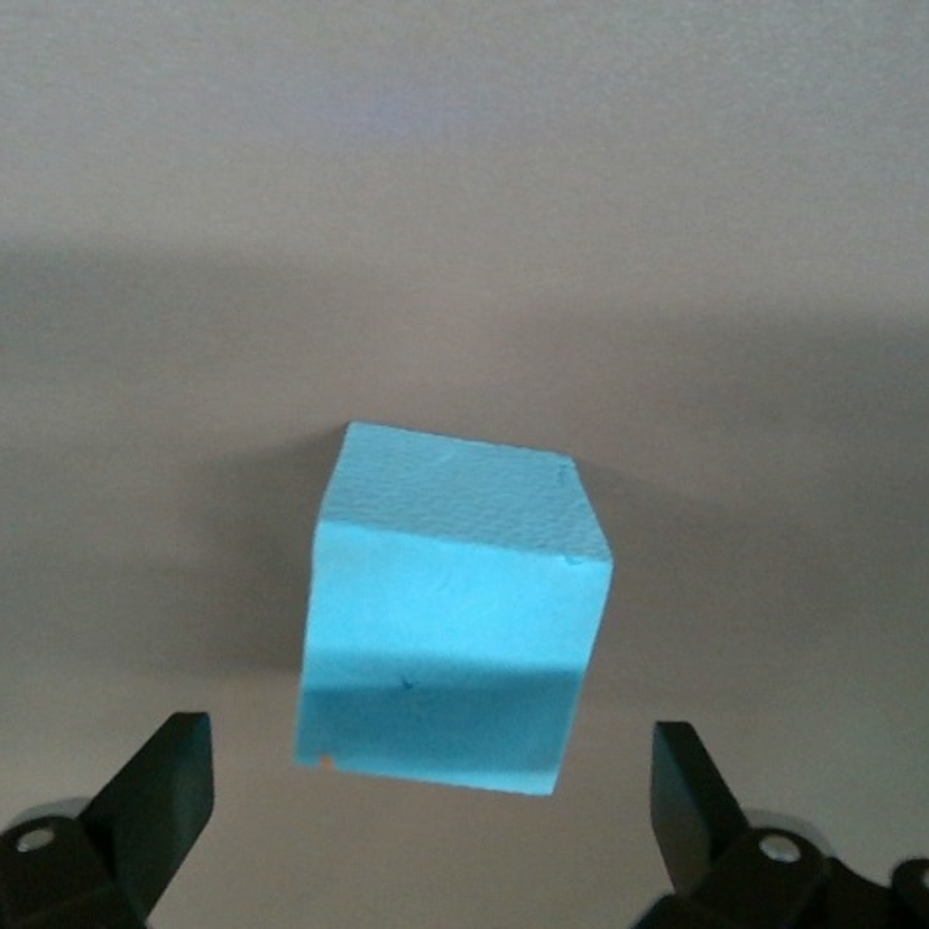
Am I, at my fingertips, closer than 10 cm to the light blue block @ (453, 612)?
Yes.
